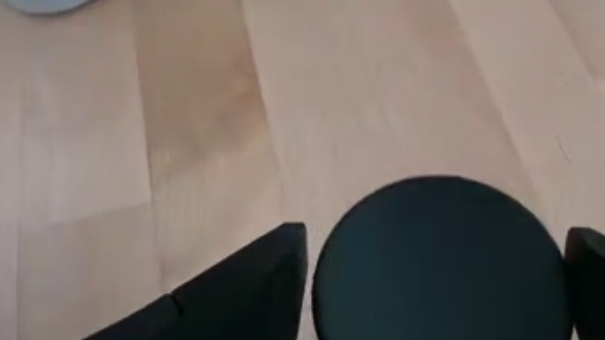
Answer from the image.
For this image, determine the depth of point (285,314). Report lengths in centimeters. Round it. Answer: 9 cm
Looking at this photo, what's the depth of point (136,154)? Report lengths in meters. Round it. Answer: 0.23 m
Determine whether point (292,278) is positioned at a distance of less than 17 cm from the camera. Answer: yes
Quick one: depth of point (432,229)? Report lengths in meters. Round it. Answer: 0.10 m
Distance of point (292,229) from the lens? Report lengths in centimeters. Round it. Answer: 10 cm
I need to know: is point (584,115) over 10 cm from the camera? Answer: yes
